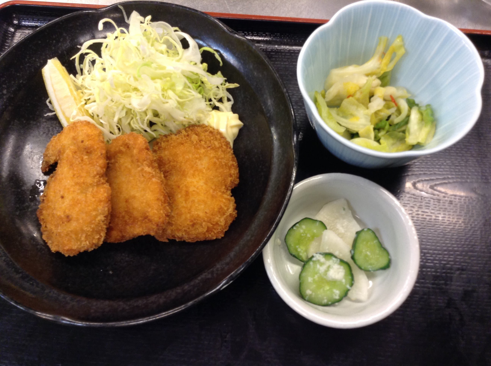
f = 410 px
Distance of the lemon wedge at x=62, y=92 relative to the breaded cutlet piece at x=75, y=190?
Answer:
~7.7cm
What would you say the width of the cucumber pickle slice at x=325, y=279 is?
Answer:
~3.5cm
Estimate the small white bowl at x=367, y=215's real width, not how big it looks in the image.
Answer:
~10.1cm
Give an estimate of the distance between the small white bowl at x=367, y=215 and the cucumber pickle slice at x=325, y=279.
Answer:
~6.1cm
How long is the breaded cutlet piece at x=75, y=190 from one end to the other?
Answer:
~8.7cm
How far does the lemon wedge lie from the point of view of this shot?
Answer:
~29.1cm
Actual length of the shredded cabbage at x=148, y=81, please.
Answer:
~11.8cm
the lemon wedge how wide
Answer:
~1.9cm
